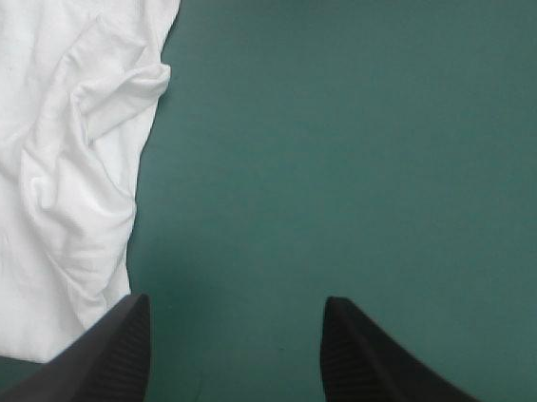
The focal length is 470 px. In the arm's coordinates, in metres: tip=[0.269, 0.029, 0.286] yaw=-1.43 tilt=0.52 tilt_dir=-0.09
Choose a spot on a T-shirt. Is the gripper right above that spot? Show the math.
T-shirt: at (25, 190)
Spot straight below the gripper: (191, 293)
Gap right in the picture ≈ -0.109 m
Gap up in the picture ≈ 0.064 m
Picture right, in the arm's axes = (cos(yaw), sin(yaw)) = (cos(-1.43), sin(-1.43)) = (0.140, -0.990)
Picture up, in the arm's axes = (-sin(yaw), cos(yaw)) = (0.990, 0.140)
Move = gap right × picture right + gap up × picture up = -0.109 × (0.140, -0.990) + 0.064 × (0.990, 0.140) = (0.048, 0.117) m
New position = tip + move = (0.269, 0.029) + (0.048, 0.117) = (0.317, 0.146) m
Distance to move = √(0.048² + 0.117²) = 0.126 m
Lined up (within 0.02 m)? 0.126 ≥ 0.02, so no
